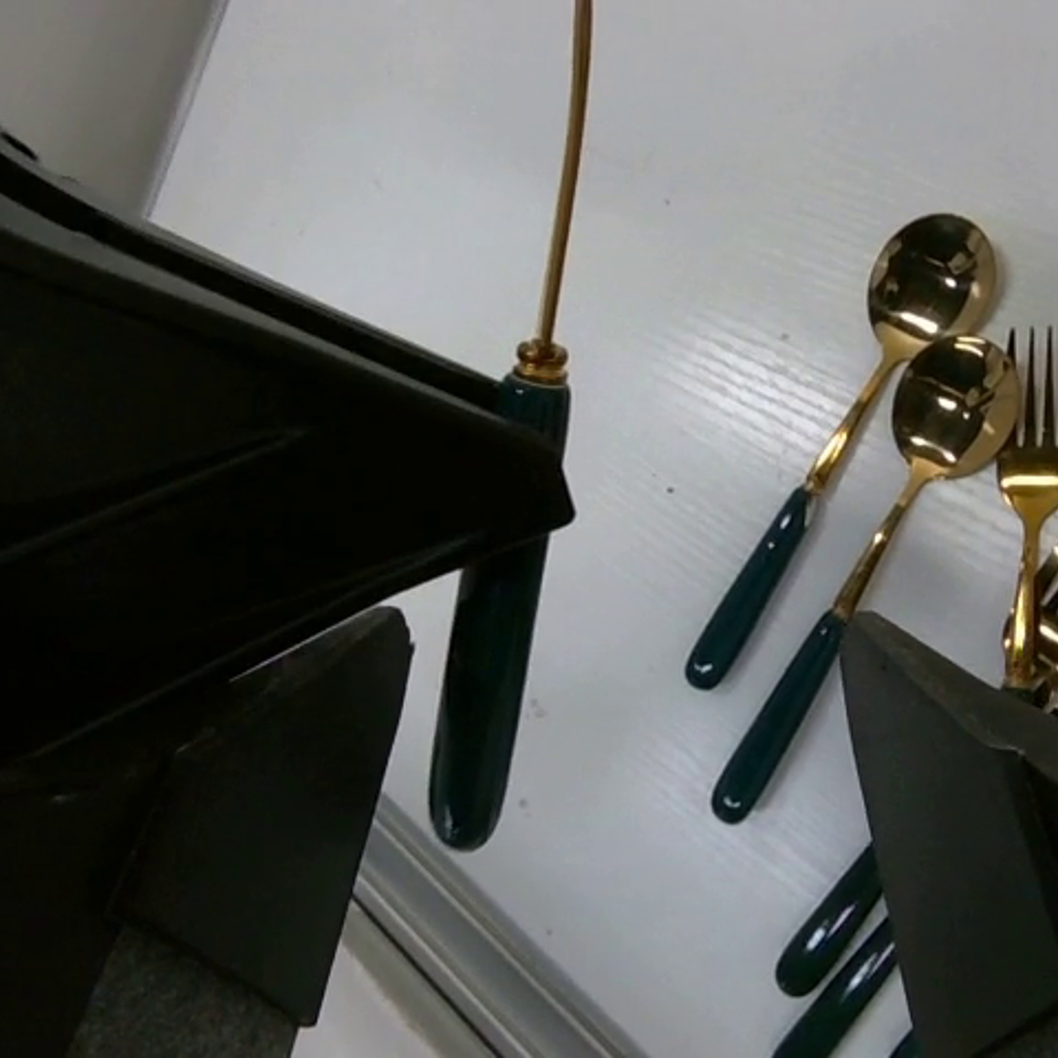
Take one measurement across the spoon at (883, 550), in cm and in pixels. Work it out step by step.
Real size ≈ 16.7 cm
Opposite edges: (764, 789), (988, 342)
Size in the image = √((988 − 764)² + (789 − 342)²) = 500 px
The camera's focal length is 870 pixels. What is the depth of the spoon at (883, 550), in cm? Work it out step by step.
Distance = focal length × real size / size in the image = 870 × 16.7 / 500 = 29.1 cm
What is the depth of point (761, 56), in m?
0.331
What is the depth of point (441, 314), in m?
0.402
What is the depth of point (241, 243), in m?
0.478
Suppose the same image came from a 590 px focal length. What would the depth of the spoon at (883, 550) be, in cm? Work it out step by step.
Distance = focal length × real size / size in the image = 590 × 16.7 / 500 = 19.7 cm
